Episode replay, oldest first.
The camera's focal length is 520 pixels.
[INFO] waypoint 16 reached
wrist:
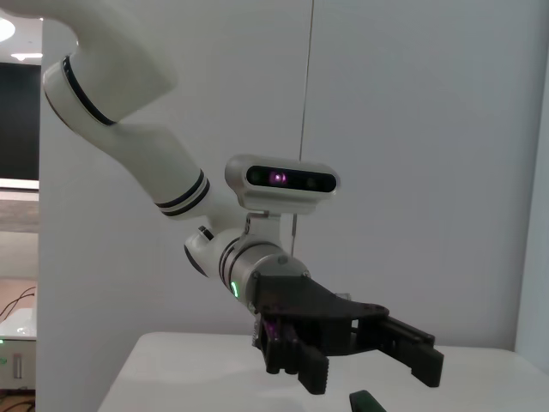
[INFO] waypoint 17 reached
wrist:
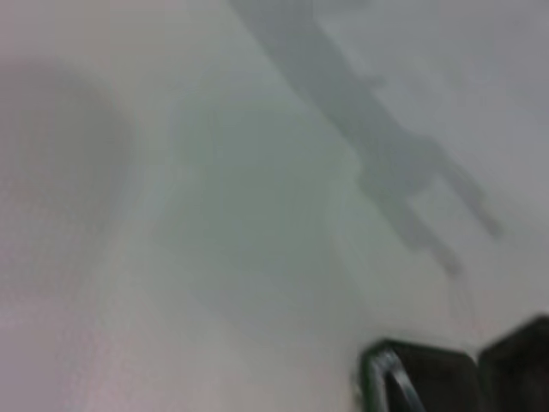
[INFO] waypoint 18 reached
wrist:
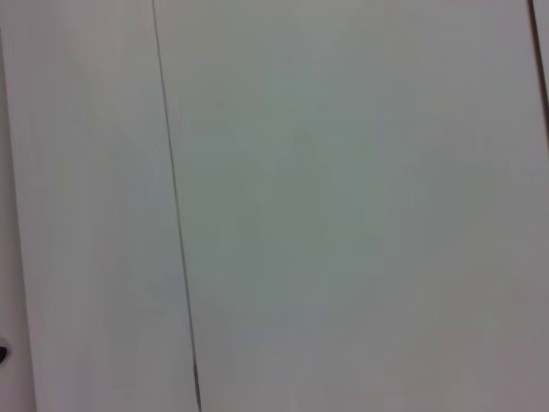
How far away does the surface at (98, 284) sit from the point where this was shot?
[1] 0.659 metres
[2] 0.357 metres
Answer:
1
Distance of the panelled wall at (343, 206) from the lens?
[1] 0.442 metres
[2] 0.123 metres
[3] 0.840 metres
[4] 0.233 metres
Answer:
1
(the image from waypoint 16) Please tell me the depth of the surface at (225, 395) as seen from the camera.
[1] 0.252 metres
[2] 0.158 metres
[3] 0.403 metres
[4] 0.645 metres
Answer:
4
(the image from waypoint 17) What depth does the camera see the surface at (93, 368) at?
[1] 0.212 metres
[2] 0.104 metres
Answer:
1
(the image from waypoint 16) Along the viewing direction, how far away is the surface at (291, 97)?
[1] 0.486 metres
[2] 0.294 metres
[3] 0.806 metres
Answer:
3
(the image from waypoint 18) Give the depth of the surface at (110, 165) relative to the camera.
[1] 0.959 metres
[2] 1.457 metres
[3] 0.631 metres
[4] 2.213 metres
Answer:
3
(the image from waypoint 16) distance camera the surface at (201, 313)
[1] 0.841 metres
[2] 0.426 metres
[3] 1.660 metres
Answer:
1
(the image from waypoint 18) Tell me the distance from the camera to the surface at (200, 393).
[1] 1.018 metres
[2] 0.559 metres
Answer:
2
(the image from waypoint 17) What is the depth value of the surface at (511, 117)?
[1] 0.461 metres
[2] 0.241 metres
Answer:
1
